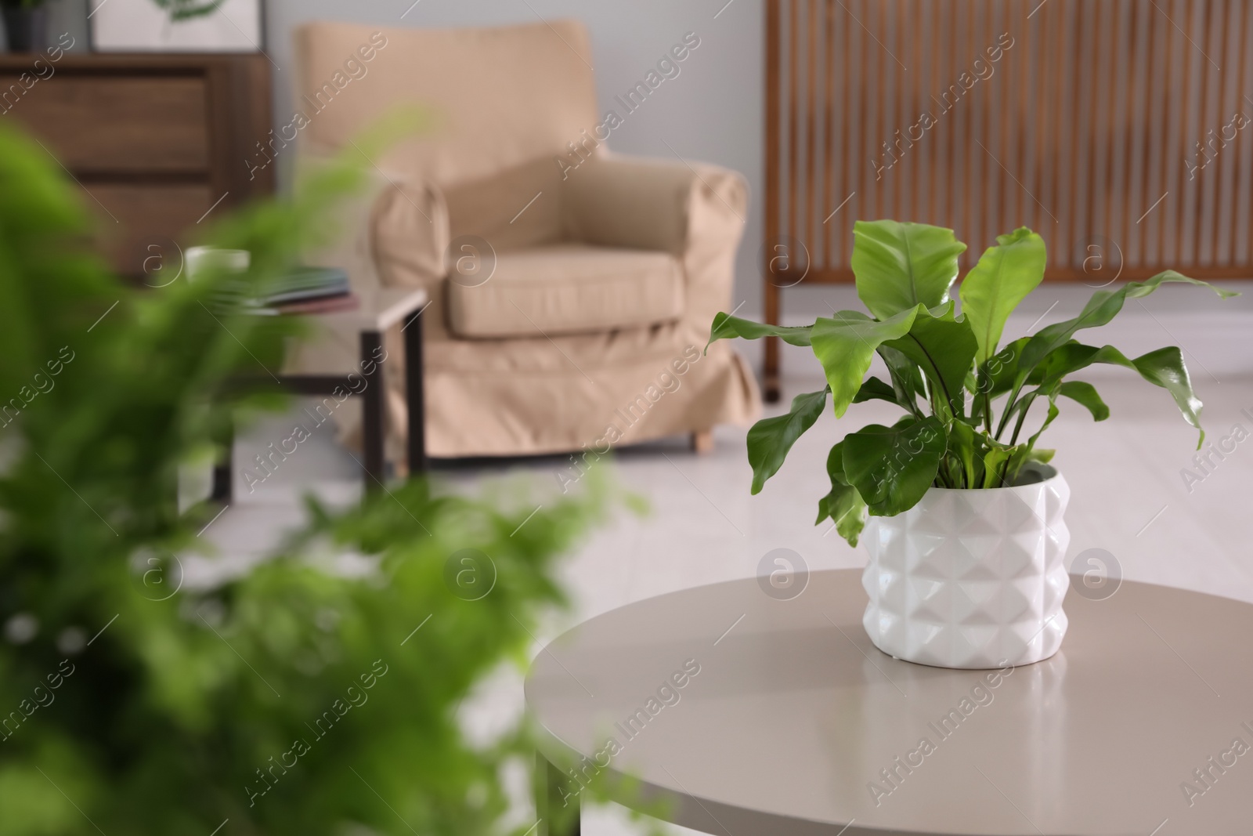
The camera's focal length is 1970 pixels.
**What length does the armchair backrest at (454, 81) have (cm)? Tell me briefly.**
Probably 69 centimetres.

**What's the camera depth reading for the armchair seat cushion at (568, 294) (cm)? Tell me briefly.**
I'd estimate 409 centimetres.

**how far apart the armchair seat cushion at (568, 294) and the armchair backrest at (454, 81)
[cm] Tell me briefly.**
Just about 80 centimetres.

